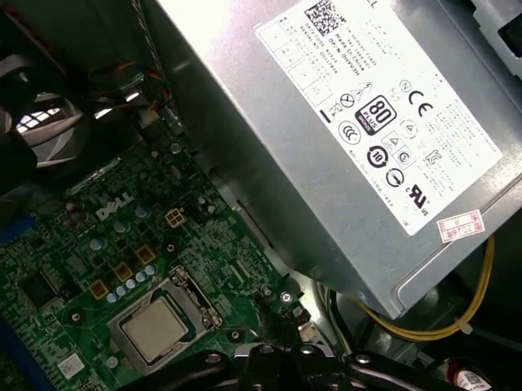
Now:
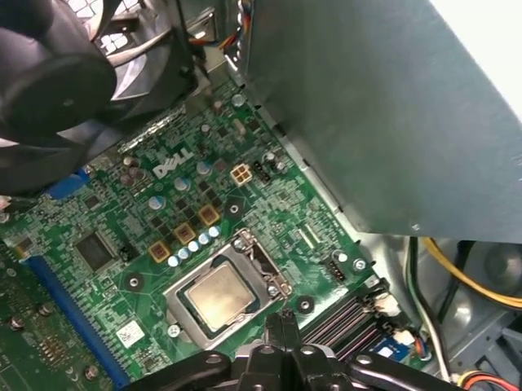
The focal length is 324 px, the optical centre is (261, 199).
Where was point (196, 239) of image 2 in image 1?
[133, 277]
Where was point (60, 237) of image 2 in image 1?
[6, 277]
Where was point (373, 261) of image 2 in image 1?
[302, 293]
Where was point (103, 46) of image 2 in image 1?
[35, 117]
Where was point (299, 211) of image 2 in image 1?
[231, 249]
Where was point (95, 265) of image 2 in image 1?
[38, 303]
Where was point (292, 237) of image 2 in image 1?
[224, 273]
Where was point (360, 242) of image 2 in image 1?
[288, 275]
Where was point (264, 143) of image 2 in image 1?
[199, 187]
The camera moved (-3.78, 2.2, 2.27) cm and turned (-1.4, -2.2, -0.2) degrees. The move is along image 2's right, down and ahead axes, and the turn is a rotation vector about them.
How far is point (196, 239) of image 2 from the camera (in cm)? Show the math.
Match in image 1: (133, 277)
Lens distortion: small
With the camera's turn undone = (133, 277) rotated by (1.4, 2.2, 0.2) degrees = (148, 267)
Disparity in x = 148 − 196 = -48 px
Pixels from centre = 148 − 261 = -113 px
Depth = (focal length × move right − pixels from centre × move ahead) ÷ disparity = (324 × (-3.78) − (-113) × 2.27) ÷ (-48) = (-1224.72 − (-256.51)) ÷ (-48) = -968.21 ÷ (-48) = 20.2 cm
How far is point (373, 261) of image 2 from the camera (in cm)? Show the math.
Match in image 1: (302, 293)
Lens distortion: small
With the camera's turn undone = (302, 293) rotated by (1.4, 2.2, 0.2) degrees = (314, 285)
Disparity in x = 314 − 373 = -59 px
Pixels from centre = 314 − 261 = 53 px
Depth = (focal length × move right − pixels from centre × move ahead) ÷ disparity = (324 × (-3.78) − 53 × 2.27) ÷ (-59) = (-1224.72 − 120.31) ÷ (-59) = -1345.03 ÷ (-59) = 22.8 cm
